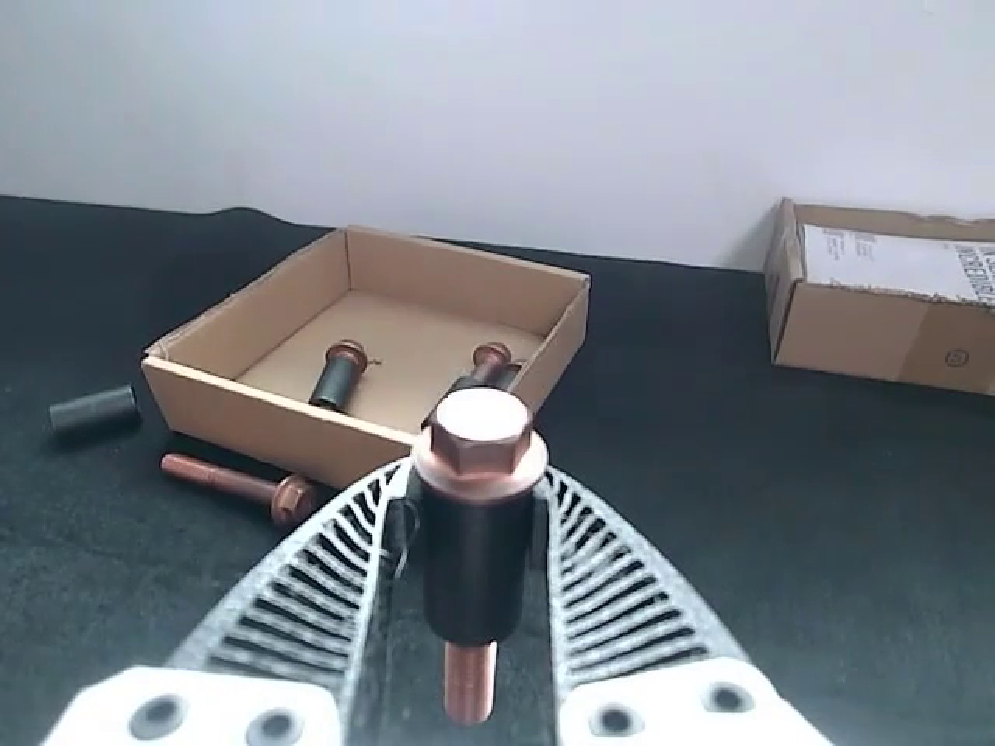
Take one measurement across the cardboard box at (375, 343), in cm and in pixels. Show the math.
Actual span ≈ 20.7 cm
Endpoints: (169, 425), (563, 269)
Span in the image = sqrt((563 - 169)^2 + (425 - 269)^2) = 424 px
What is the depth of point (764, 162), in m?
0.43
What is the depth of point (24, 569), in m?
0.28
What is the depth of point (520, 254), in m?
0.50
